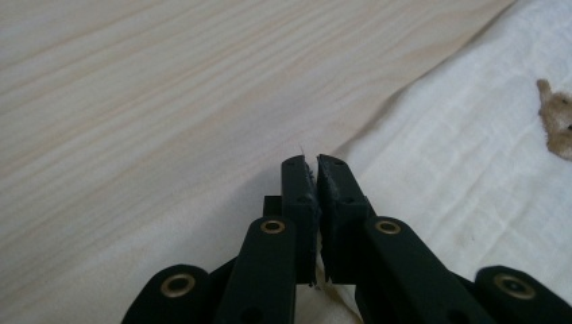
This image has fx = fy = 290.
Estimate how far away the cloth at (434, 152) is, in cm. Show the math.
Actual size: about 8.9 cm
Edge pixels: (348, 152), (548, 152)
Apparent size = 548 - 348 = 200 px
Depth = focal length * actual size / apparent size = 290 * 8.9 / 200 = 12.9 cm
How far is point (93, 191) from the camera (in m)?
0.115
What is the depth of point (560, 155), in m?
0.128
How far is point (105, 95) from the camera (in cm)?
13.3
